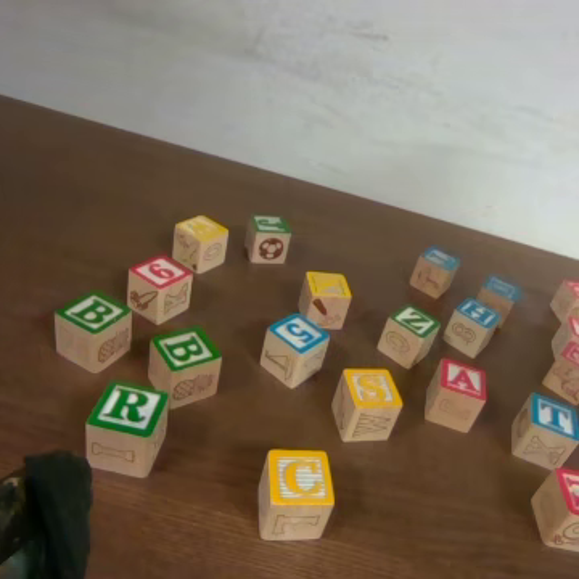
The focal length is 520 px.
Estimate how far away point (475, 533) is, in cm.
28.0
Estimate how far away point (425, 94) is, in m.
0.54
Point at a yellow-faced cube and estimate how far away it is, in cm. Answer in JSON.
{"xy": [295, 484], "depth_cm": 24.0}
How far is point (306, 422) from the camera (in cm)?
31.3
